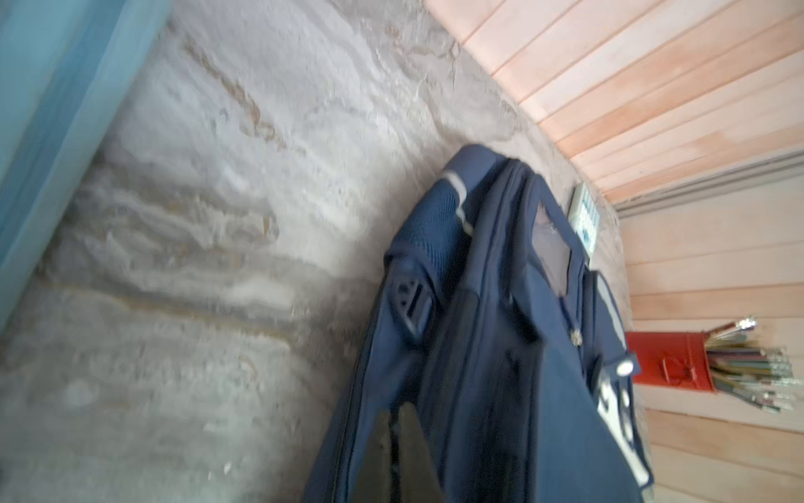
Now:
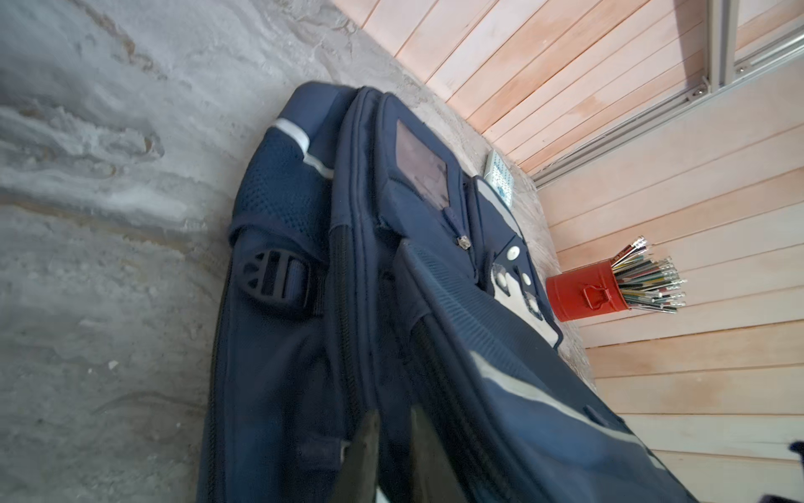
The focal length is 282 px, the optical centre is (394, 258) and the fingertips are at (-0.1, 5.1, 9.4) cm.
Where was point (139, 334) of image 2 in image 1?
[249, 435]
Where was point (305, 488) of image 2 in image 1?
out of view
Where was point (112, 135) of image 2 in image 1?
[237, 221]
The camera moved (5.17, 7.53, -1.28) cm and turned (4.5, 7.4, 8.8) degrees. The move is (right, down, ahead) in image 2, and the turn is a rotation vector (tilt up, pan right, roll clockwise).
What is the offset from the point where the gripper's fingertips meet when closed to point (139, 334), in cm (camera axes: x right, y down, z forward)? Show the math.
Match in image 1: (249, 435)
Lens distortion: small
Without the rotation = (249, 435) rotated by (-4.5, -7.4, -8.8) degrees = (224, 509)
Shift in y = 509 - 334 = 175 px
Pixels from centre = 509 - 258 = 251 px
Depth = (focal length * move down - pixels from centre * move ahead) / shift = (282 * 7.53 - 251 * (-1.28)) / 175 = (2123.46 - (-321.28)) / 175 = 2444.74 / 175 = 14.0 cm
Right of the camera ~ -12.7 cm
Down from the camera ~ 3.5 cm
Offset = (right, down, depth) - fingertips = (-12.7, 3.5, 14.0) - (-0.1, 5.1, 9.4) = (-12.6, -1.6, 4.6) cm
If I closed now, would that point be between the fingertips? no
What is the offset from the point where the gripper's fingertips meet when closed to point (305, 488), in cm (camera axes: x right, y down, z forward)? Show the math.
Match in image 1: out of view, so can't triangulate
Depth by eye ~ 11.9 cm
Right of the camera ~ -3.8 cm
Down from the camera ~ 9.1 cm
Offset = (right, down, depth) - fingertips = (-3.8, 9.1, 11.9) - (-0.1, 5.1, 9.4) = (-3.7, 4.0, 2.5) cm
If I closed now, would that point be between the fingertips? no
